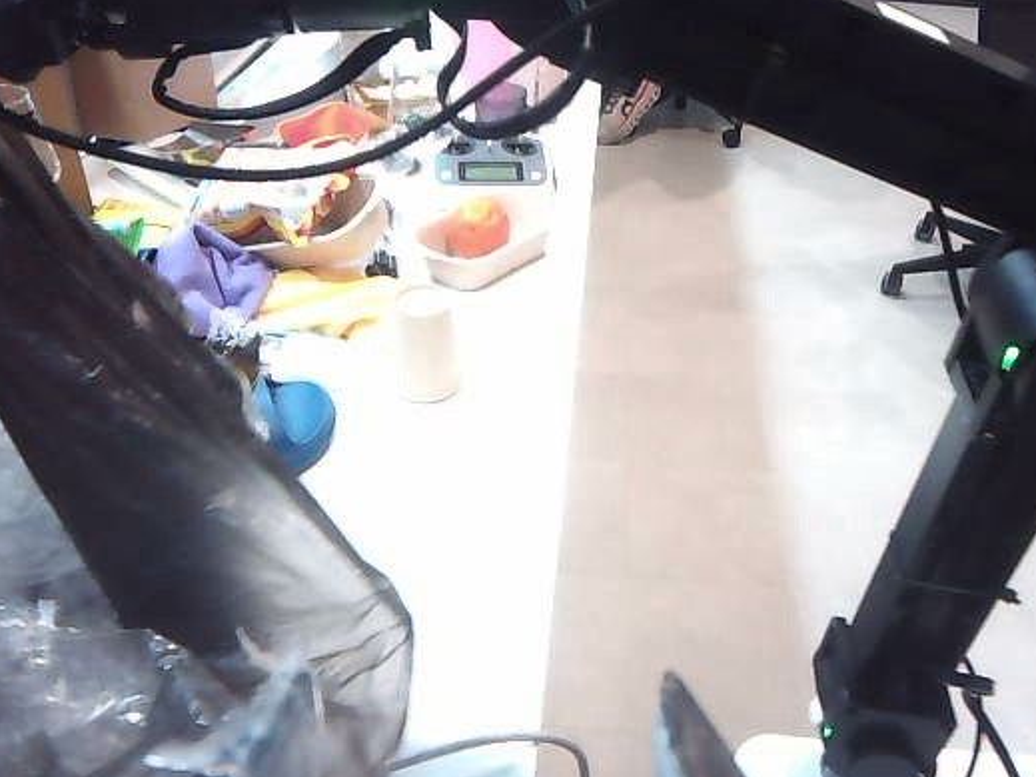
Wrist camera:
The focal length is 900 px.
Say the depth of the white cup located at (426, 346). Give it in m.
The camera is 0.850 m from the white cup located at (426, 346).
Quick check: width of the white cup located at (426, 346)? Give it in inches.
That'd be about 2.2 in.
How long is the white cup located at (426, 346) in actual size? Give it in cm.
It's 11.5 cm long.
